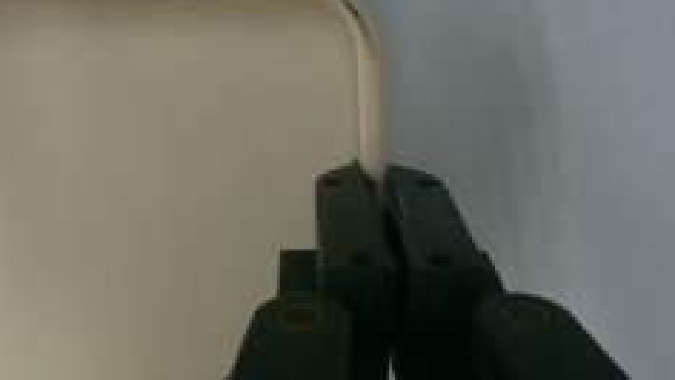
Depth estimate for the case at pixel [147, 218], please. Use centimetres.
13.1 cm
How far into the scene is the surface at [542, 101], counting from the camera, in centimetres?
14.4 cm
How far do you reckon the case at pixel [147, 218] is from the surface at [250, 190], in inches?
0.9 in
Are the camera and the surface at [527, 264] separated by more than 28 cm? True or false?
false
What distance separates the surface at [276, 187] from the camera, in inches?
5.0 in
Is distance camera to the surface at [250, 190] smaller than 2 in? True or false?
false
